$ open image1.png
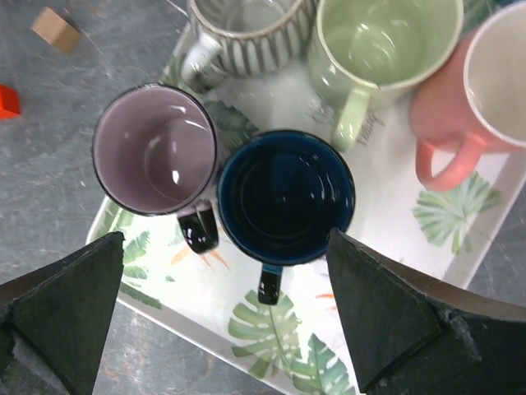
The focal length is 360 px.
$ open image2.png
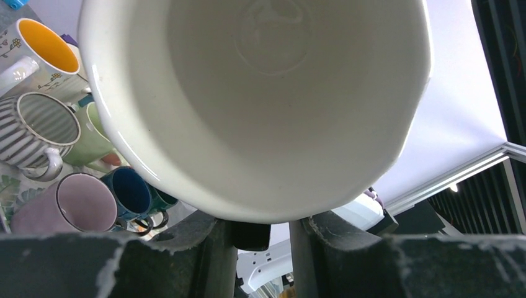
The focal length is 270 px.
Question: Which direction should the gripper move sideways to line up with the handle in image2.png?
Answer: left

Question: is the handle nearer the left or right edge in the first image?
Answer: right

